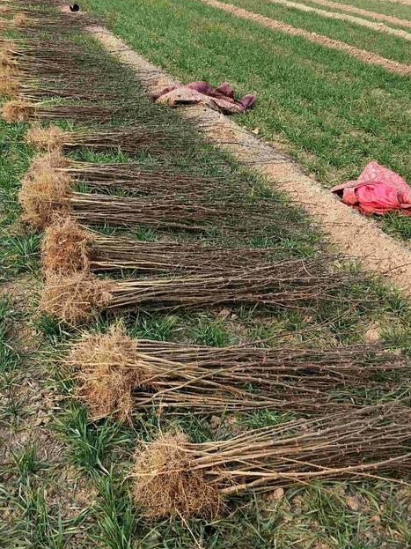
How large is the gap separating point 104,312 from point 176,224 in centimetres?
126

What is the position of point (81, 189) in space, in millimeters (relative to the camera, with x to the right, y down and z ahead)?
(-1060, -730, 5142)

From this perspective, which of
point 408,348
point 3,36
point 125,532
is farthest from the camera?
point 3,36

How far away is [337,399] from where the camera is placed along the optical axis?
130 inches

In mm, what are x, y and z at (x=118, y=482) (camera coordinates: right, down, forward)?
(-394, 931, 2787)

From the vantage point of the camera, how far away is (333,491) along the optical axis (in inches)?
113

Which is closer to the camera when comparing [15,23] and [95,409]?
[95,409]

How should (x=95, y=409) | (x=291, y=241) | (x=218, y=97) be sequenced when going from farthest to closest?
(x=218, y=97)
(x=291, y=241)
(x=95, y=409)

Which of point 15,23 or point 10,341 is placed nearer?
point 10,341

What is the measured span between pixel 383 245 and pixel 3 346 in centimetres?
321

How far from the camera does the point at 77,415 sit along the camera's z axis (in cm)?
305

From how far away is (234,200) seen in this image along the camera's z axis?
213 inches

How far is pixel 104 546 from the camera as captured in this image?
253 centimetres

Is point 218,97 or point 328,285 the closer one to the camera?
point 328,285

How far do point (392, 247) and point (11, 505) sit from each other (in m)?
3.69

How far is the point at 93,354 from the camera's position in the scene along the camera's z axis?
314 cm

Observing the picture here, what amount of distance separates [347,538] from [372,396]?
0.92 metres

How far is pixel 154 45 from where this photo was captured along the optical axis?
38.5ft

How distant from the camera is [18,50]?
30.0 feet

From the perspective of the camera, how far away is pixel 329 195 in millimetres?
6053

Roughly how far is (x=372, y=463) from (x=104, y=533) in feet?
4.18

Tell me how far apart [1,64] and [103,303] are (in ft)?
20.1

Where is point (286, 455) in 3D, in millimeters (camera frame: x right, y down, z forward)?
(373, 833, 2898)
